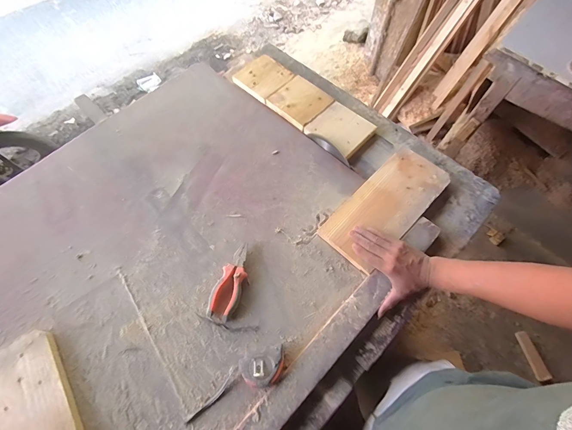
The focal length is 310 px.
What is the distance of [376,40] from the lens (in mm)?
2024

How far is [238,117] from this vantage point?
33.34 inches

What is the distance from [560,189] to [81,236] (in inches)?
87.44

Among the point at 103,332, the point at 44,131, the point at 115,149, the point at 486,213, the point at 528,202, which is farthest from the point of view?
the point at 44,131

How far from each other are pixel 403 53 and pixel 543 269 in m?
1.707

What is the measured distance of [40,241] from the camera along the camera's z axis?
0.693 m

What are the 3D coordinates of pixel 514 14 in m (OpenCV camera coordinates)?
(0.994, -0.869, 1.338)

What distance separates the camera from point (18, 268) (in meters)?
0.670

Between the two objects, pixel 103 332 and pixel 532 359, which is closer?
pixel 103 332

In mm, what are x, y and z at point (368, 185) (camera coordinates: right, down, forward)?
(196, -69, 732)

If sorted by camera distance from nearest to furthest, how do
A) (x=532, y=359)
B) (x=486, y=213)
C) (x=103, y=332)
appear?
1. (x=103, y=332)
2. (x=486, y=213)
3. (x=532, y=359)

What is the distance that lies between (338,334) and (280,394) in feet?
0.480

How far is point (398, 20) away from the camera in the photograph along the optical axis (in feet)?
5.851

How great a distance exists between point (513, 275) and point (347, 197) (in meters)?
0.358

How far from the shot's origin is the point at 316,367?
55.7 centimetres

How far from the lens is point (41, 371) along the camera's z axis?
0.563 m

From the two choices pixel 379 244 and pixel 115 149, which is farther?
pixel 115 149

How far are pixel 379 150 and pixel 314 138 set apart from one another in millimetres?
175

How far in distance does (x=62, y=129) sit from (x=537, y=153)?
3058 millimetres

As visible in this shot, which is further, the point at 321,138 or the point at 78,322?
the point at 321,138

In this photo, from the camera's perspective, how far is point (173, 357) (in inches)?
22.98

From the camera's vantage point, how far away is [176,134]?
816mm

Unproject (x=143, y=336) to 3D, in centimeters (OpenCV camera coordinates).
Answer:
(-27.8, 23.7, 59.9)
